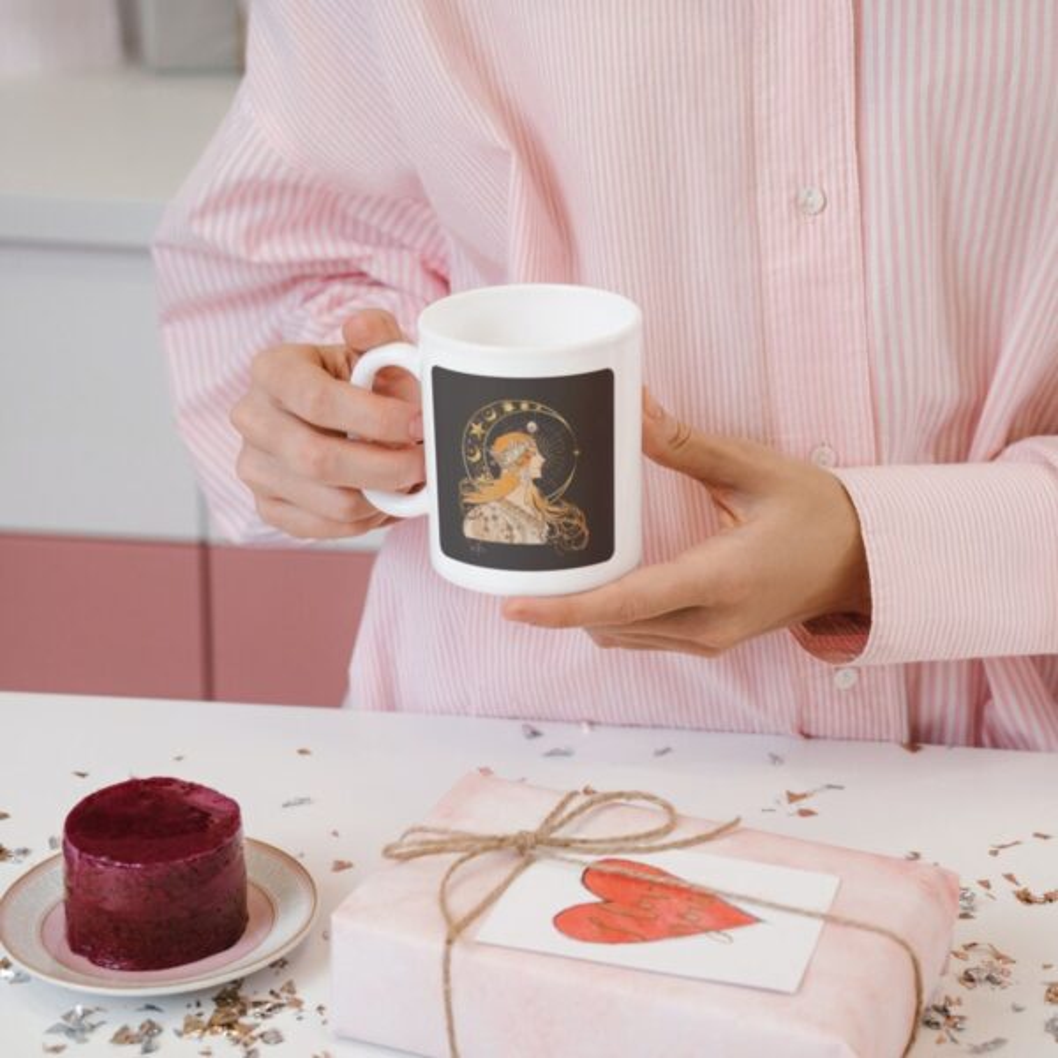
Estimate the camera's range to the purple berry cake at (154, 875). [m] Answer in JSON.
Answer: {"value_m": 0.996}
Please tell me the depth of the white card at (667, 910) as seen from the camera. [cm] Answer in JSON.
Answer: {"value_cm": 96.6}
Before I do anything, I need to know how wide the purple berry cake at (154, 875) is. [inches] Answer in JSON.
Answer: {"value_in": 2.7}
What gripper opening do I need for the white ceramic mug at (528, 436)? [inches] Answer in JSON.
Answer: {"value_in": 3.8}
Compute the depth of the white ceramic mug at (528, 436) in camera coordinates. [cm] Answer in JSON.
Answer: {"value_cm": 99.6}
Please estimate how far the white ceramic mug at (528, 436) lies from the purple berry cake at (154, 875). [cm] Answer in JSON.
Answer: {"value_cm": 19.4}
